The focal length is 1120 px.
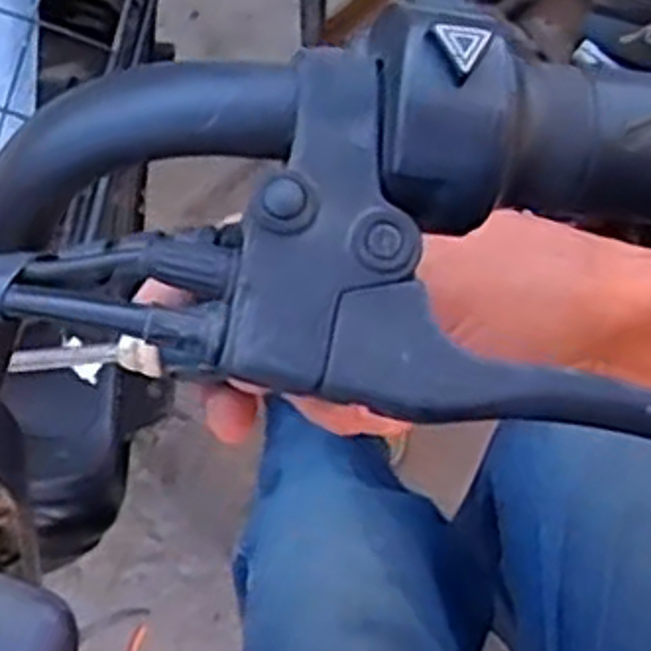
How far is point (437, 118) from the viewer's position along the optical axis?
0.237 m

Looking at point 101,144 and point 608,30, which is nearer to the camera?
point 101,144

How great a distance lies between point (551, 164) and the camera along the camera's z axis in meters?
0.249

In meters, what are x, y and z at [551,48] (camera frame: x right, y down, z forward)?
(0.180, -0.220, 0.867)

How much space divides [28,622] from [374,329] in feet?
0.541

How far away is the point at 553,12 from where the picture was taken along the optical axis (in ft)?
2.900

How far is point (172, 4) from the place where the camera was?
127.6cm

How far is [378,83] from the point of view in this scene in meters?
0.235

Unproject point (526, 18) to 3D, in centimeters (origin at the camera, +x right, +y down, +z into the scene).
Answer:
(16.2, -24.7, 87.7)

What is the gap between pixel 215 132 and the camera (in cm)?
24.1

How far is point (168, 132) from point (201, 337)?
4.8cm

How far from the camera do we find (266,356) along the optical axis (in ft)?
0.732

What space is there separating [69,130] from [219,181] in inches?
38.53

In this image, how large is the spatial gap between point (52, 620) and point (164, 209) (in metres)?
0.893

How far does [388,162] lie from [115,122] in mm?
61

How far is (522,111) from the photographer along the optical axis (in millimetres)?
240

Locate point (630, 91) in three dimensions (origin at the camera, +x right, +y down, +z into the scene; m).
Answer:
(0.070, -0.053, 0.250)

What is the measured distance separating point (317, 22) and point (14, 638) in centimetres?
86.9

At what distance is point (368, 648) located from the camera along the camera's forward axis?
2.117 feet
